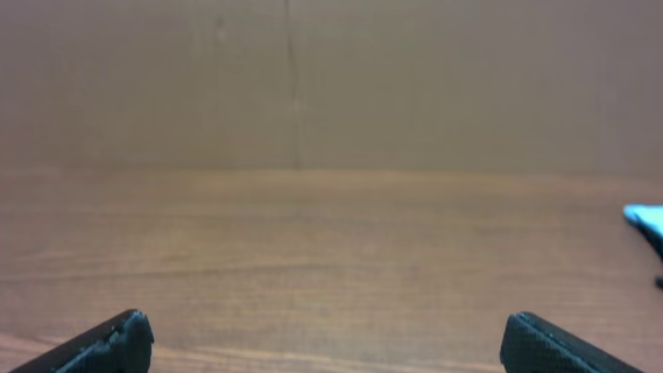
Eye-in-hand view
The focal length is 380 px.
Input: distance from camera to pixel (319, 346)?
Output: roughly 31.0 centimetres
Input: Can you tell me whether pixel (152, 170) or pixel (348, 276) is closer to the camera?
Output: pixel (348, 276)
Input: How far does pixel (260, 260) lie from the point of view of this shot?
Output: roughly 41.8 centimetres
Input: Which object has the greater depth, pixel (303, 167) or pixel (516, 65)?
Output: pixel (303, 167)
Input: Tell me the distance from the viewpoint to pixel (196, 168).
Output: roughly 65.8 centimetres
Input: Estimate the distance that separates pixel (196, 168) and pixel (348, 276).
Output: roughly 39.0 centimetres
